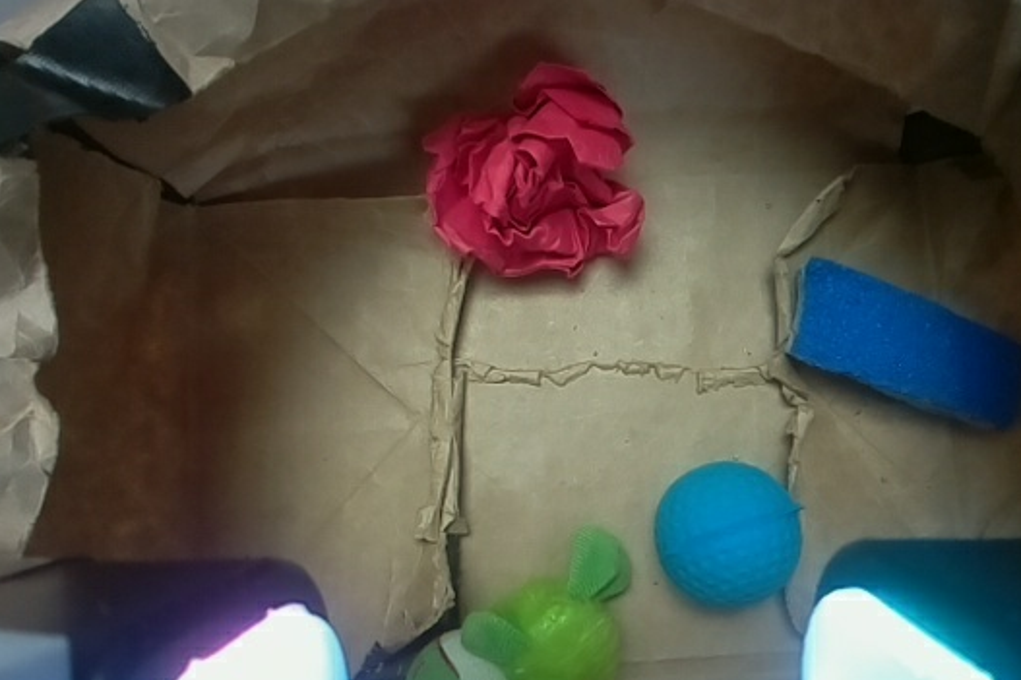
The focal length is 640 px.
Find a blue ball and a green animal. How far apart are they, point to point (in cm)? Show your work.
Blue ball: at (731, 531), depth ~ 16.5 cm
Green animal: at (514, 673), depth ~ 16.0 cm
Offset in the image plane ~ 6.6 cm
Depth offset = 16.5 - 16.0 = 0.5 cm
Straight-line distance = sqrt(offset in the image plane**2 + depth offset**2) = sqrt(6.6**2 + 0.5**2) = 6.6 cm
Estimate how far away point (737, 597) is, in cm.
16.7
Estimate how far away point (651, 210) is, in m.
0.209
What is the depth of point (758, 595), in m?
0.167
